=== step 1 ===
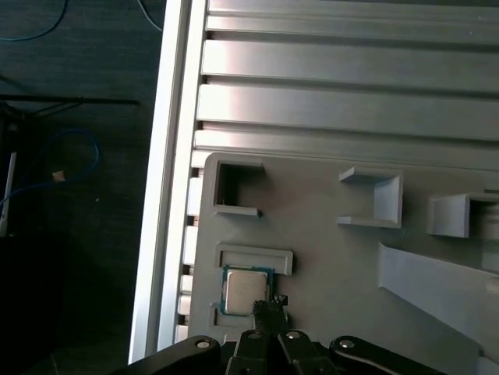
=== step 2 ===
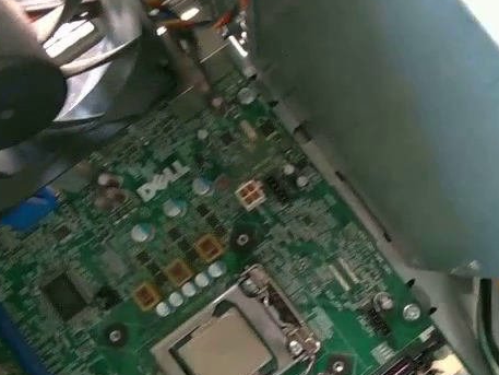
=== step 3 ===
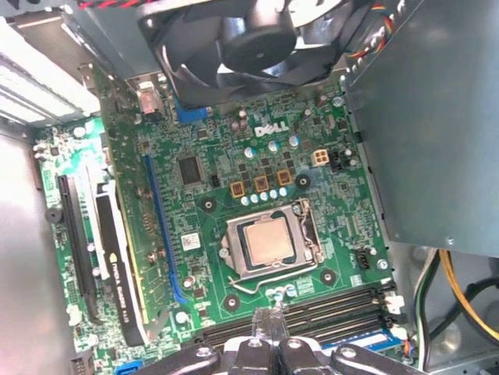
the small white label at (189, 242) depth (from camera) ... 0.23 meters
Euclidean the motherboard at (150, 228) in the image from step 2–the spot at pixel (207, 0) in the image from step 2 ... 0.10 meters
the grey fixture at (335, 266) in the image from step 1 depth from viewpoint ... 0.24 meters
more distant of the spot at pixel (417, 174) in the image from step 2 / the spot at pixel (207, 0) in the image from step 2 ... the spot at pixel (207, 0) in the image from step 2
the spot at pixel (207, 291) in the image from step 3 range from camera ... 0.23 meters
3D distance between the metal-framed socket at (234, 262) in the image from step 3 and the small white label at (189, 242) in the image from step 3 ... 0.04 meters
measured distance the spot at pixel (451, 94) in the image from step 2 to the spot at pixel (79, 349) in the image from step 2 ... 0.19 meters
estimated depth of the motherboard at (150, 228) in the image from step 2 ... 0.21 meters
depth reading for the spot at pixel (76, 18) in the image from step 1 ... 1.20 meters
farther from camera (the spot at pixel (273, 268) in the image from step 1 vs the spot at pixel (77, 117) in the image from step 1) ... the spot at pixel (77, 117) in the image from step 1
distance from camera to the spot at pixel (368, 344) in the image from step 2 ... 0.20 meters
